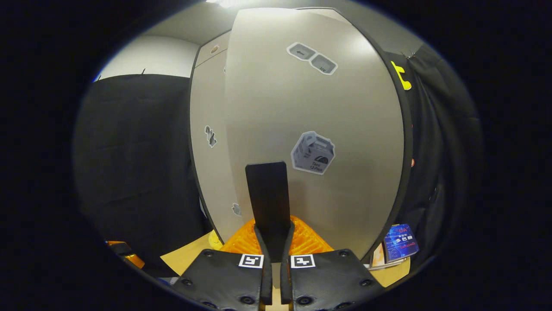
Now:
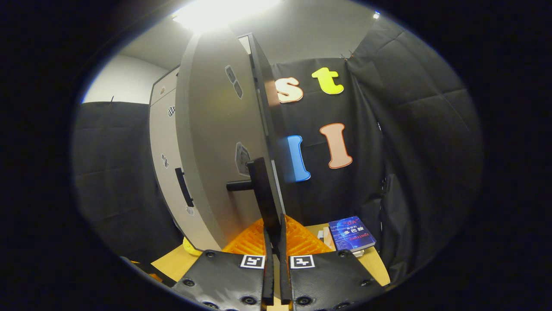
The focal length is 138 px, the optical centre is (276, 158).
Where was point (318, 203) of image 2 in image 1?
hidden
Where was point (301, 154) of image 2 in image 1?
hidden
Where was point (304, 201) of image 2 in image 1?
hidden
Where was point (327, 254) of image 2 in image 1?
on the gripper
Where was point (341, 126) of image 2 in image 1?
hidden
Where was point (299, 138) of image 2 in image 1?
hidden
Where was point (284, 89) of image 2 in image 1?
hidden
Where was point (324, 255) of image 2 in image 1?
on the gripper
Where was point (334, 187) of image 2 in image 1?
hidden
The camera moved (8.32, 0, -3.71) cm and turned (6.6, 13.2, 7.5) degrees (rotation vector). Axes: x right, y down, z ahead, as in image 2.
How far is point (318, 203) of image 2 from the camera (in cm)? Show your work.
In image 1: hidden, so can't triangulate
Depth by eye ≈ 85.7 cm
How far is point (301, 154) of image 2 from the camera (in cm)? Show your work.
In image 1: hidden, so can't triangulate
Depth by eye ≈ 79.8 cm
